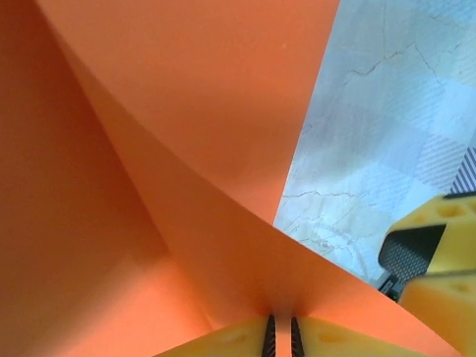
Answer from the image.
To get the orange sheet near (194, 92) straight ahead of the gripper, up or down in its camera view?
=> up
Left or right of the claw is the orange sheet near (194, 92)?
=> left
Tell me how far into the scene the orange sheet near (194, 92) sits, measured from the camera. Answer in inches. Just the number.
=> 3
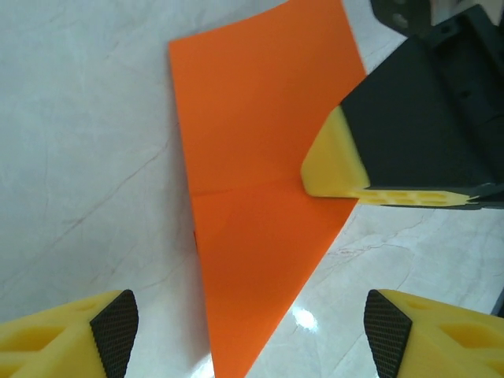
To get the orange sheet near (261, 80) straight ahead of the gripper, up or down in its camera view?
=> up
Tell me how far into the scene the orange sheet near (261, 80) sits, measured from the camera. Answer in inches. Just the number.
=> 7
